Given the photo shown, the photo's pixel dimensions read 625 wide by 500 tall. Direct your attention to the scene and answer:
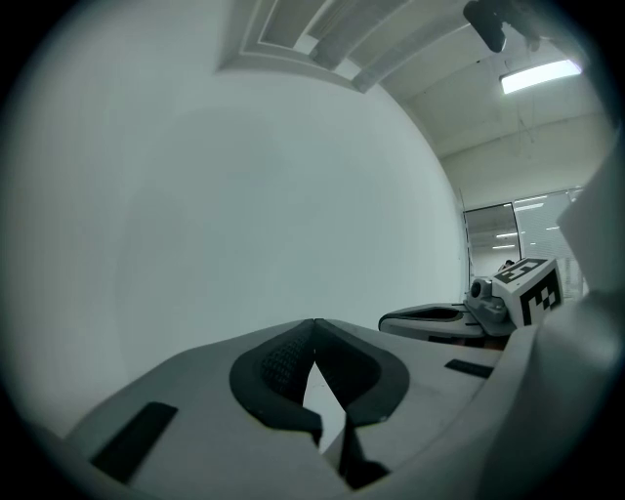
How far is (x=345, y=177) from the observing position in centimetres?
40.7

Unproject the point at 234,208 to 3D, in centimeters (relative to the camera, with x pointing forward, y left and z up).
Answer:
(24.9, 14.5, 7.5)

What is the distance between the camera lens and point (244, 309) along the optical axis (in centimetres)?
24.2

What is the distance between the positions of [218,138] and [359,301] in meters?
0.528

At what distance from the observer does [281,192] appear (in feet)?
0.983

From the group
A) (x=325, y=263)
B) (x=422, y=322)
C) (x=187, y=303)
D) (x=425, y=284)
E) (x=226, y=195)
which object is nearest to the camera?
(x=422, y=322)

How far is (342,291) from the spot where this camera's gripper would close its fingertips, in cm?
26.5

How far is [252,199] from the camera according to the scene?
26.7 cm

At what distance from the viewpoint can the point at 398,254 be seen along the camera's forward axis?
1.726 feet

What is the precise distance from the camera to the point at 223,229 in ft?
0.775

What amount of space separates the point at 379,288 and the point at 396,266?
0.138 metres

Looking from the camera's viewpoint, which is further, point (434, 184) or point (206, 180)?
point (434, 184)

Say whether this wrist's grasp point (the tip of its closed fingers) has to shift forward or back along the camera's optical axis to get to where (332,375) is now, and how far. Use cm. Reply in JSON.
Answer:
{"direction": "back", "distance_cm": 3.1}

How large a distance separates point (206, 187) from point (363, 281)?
17.19 inches

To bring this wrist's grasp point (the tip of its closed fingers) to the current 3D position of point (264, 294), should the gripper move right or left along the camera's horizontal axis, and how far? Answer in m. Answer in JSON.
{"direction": "left", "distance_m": 0.101}

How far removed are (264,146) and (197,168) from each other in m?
0.150

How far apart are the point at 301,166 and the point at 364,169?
26.1 cm

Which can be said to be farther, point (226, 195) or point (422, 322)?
point (226, 195)

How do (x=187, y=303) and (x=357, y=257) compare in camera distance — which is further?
(x=357, y=257)

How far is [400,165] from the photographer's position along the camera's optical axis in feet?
2.138

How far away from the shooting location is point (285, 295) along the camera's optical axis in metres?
0.285

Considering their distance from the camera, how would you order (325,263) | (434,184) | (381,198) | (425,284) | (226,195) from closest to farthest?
(226,195), (325,263), (381,198), (425,284), (434,184)

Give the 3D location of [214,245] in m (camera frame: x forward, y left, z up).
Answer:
(0.227, 0.171, 0.006)

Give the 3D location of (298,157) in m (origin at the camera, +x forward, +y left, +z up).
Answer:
(0.329, 0.037, 0.226)

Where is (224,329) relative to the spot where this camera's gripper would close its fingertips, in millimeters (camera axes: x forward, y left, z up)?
(109, 166, -90)

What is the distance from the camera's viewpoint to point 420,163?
0.897 meters

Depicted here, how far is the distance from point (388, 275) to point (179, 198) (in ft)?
1.951
